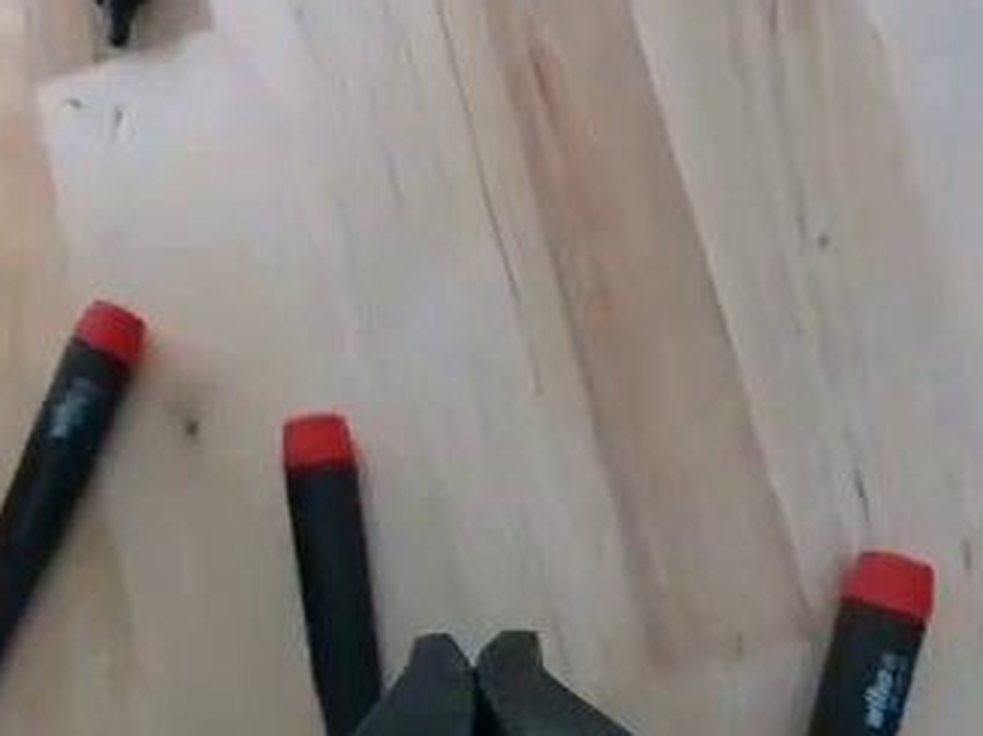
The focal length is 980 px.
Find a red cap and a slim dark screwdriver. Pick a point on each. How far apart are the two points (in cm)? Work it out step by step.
Red cap: at (894, 583), depth ~ 17.0 cm
Slim dark screwdriver: at (110, 342), depth ~ 20.6 cm
Gap across the image ~ 15.5 cm
Depth gap = 20.6 - 17.0 = 3.6 cm
Total distance = sqrt(gap across the image**2 + depth gap**2) = sqrt(15.5**2 + 3.6**2) = 15.9 cm
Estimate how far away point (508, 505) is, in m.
0.20
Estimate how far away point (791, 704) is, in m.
0.18
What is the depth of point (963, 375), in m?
0.18
